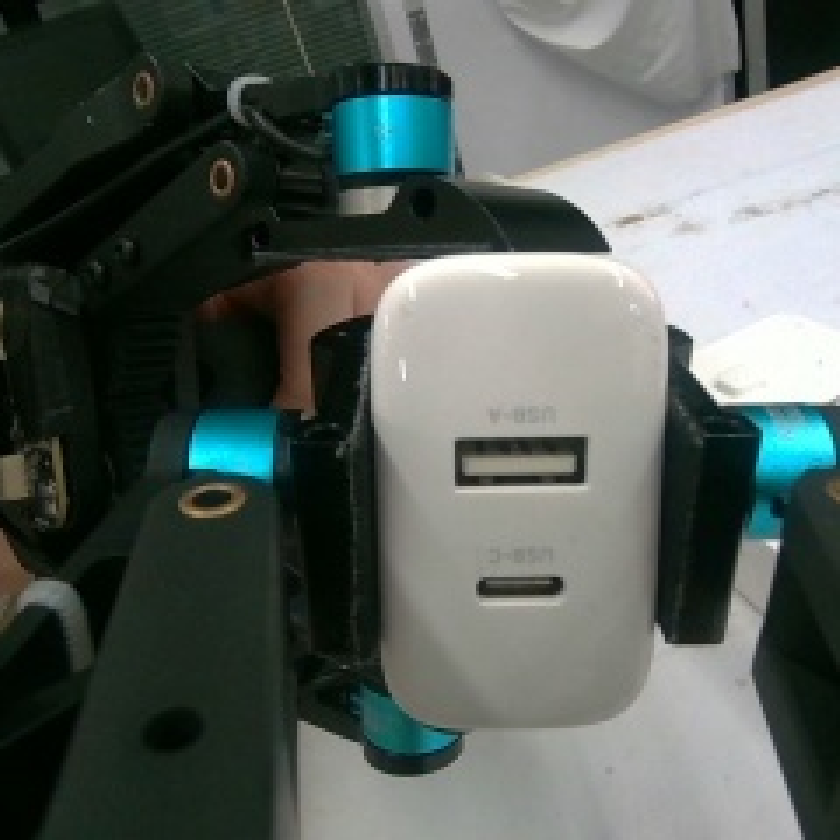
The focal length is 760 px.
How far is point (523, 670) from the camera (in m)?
0.09
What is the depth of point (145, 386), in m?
0.14
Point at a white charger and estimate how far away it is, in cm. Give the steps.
Position in the image: (519, 337)
Opposite edges: (519, 257), (519, 726)
Size in the image = 726 - 257 = 469 px
Physical size ≈ 5.3 cm
Depth = focal length * physical size / size in the image = 760 * 5.3 / 469 = 8.6 cm
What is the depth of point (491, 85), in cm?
181.4
